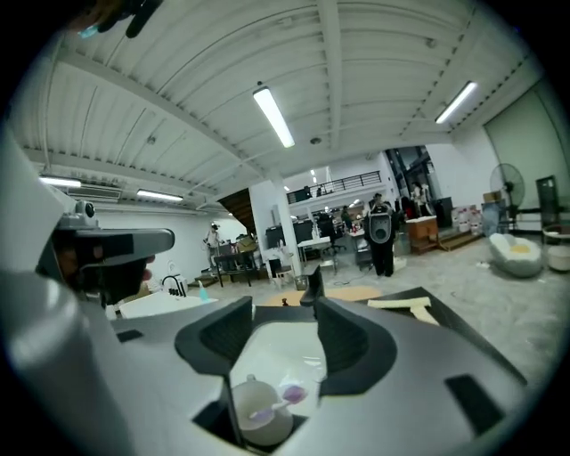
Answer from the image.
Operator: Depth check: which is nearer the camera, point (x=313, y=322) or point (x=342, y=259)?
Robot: The nearer one is point (x=313, y=322).
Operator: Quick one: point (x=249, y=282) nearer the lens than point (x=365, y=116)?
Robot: No.
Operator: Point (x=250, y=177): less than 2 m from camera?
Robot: No.
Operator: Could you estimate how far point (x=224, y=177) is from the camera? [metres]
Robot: Point (x=224, y=177) sits about 3.25 m away.
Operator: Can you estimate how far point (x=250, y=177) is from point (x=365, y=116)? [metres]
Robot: Estimated: 3.01 m.
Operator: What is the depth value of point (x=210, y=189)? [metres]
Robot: Maybe 3.54 m.
